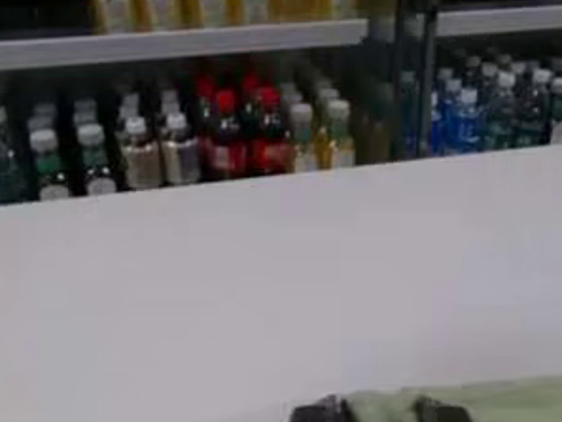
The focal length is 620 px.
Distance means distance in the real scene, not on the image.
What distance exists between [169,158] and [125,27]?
8.77 inches

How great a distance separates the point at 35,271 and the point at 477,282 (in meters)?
0.218

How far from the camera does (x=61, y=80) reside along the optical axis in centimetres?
124.9

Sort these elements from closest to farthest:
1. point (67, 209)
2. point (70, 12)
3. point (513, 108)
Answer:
point (67, 209)
point (70, 12)
point (513, 108)

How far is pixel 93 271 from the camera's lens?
31.5 centimetres

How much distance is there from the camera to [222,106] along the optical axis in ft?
3.694

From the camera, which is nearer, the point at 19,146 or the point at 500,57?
the point at 19,146

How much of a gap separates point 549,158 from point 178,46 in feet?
2.405

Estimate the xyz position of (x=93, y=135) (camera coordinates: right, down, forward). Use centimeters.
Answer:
(-30.8, -12.3, 108.7)

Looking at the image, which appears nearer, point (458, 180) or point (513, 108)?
point (458, 180)

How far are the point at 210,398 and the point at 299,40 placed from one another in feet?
2.987

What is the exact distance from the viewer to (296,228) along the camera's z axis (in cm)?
34.8

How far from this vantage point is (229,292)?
0.982ft

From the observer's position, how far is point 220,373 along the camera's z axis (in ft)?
0.821

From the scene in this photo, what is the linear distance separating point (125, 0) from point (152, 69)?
0.858 ft

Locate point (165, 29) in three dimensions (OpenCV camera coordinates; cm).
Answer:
(-17.9, -28.5, 103.9)

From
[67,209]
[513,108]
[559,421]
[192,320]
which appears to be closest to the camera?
[559,421]

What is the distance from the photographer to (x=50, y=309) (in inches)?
11.35

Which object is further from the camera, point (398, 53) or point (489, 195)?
point (398, 53)

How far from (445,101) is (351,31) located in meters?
0.276

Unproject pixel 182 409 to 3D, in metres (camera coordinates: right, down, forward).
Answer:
(-0.037, 0.075, 0.235)

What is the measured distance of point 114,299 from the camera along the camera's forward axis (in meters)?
0.295

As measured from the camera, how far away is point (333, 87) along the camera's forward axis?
1.285 meters
